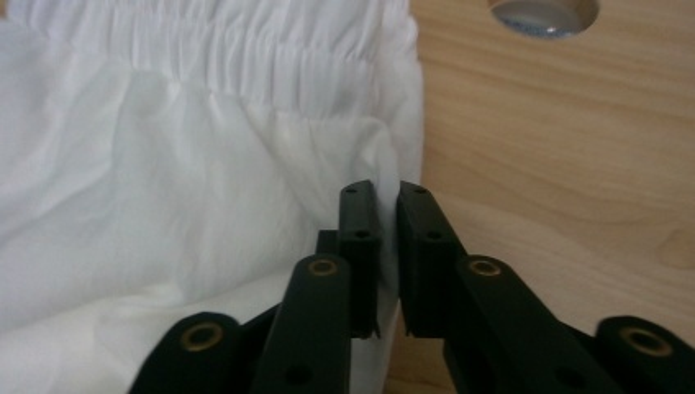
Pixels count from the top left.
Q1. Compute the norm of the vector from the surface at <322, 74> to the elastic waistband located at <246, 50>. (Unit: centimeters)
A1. 4.0 cm

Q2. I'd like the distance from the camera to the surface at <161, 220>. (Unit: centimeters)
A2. 12.5 cm

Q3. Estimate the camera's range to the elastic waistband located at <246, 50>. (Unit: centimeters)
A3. 16.2 cm

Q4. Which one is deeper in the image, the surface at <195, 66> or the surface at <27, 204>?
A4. the surface at <195, 66>

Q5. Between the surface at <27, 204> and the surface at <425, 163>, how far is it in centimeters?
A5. 15.6 cm

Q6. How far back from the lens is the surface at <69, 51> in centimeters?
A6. 17.8 cm

